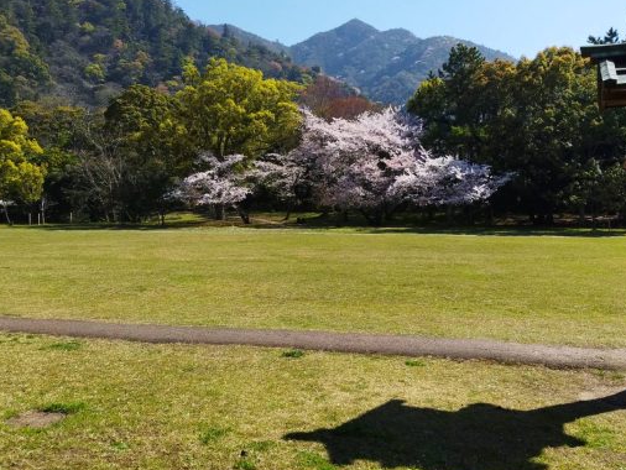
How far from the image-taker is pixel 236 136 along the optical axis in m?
42.8

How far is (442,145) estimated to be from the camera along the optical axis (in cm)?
4122

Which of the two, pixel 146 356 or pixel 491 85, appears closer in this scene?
pixel 146 356

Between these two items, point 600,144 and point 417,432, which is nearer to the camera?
point 417,432

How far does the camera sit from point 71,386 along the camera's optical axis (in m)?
6.11

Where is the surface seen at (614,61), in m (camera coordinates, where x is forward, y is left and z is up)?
(5.69, -2.94, 1.69)

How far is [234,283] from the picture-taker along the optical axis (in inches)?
522

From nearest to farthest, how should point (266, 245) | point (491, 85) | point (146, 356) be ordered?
point (146, 356)
point (266, 245)
point (491, 85)

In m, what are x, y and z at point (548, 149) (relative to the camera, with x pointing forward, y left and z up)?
(34.69, -13.91, 5.08)

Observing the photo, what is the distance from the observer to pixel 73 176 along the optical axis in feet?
156

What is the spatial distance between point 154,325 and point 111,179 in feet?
125

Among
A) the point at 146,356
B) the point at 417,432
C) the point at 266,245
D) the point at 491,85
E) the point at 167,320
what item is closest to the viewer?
the point at 417,432

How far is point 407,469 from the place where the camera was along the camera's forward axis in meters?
4.25

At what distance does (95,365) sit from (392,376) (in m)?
3.39

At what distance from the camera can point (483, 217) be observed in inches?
1643

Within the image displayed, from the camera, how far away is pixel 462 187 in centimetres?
3689

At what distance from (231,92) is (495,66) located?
19.0 meters

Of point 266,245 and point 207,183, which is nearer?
point 266,245

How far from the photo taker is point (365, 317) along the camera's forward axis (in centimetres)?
964

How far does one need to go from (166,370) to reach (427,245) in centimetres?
1721

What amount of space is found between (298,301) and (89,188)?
39827 millimetres

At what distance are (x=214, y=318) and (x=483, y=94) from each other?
36715 mm

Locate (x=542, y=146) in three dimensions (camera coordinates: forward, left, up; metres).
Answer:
(35.34, -13.80, 5.33)
